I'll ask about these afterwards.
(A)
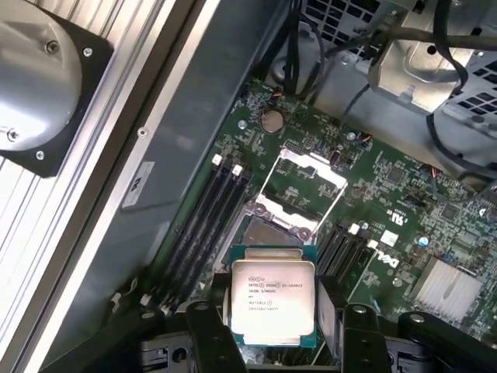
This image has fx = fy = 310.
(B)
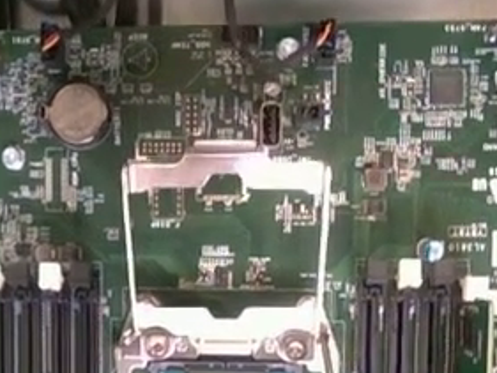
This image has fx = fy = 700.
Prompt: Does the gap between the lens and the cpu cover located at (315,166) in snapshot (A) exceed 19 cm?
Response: Yes.

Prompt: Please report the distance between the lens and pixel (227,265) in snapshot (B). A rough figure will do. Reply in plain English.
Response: Roughly 24 cm.

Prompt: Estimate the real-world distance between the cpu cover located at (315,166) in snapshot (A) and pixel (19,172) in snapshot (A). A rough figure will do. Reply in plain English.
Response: Looks like 32 cm.

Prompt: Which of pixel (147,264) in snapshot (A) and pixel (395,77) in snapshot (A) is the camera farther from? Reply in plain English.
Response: Pixel (147,264) in snapshot (A) is the farther one.

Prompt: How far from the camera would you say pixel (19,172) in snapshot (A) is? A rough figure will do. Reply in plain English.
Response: 33 cm or so.

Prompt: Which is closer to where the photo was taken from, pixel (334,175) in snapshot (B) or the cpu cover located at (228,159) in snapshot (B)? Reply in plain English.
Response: Going with the cpu cover located at (228,159) in snapshot (B).

